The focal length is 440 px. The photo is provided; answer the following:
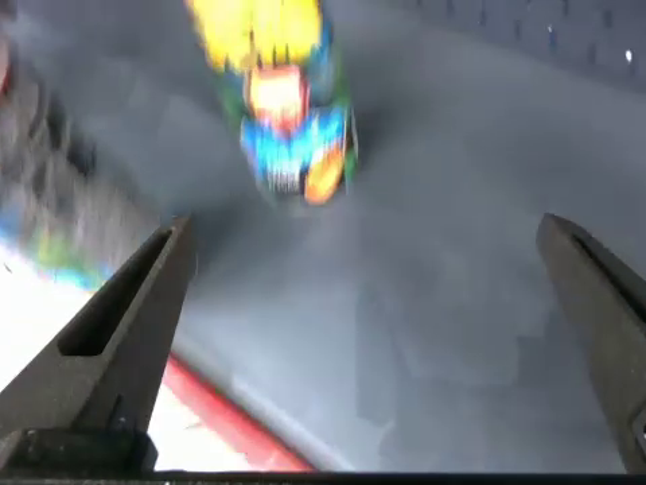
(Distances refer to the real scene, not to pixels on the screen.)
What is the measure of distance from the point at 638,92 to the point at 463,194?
133mm

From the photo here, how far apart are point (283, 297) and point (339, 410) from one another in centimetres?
6.1

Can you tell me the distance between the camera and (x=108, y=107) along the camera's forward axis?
1.029ft

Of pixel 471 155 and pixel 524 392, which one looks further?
pixel 471 155

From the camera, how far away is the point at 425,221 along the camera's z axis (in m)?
0.234

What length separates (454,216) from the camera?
23.4 centimetres

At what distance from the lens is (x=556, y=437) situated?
0.180 meters

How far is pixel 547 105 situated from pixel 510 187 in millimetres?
67

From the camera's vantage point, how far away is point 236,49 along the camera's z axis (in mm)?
172

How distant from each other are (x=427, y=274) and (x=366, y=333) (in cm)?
4.3

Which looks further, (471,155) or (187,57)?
(187,57)

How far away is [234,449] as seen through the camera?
0.656ft

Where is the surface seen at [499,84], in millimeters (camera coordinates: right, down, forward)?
(112, -100, 276)

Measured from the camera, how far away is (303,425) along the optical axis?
0.193m

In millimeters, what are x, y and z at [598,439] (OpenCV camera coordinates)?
(113, 81, 178)

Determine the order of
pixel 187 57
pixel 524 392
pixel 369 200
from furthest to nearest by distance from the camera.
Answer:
pixel 187 57, pixel 369 200, pixel 524 392

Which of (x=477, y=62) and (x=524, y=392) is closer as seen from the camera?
(x=524, y=392)

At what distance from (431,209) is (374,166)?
1.67 inches

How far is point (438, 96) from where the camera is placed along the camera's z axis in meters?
0.276

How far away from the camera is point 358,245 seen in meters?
0.232

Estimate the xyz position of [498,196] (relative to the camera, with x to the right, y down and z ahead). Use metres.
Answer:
(0.095, -0.025, 0.237)

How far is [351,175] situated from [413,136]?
46 millimetres

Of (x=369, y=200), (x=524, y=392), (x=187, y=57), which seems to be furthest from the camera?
(x=187, y=57)
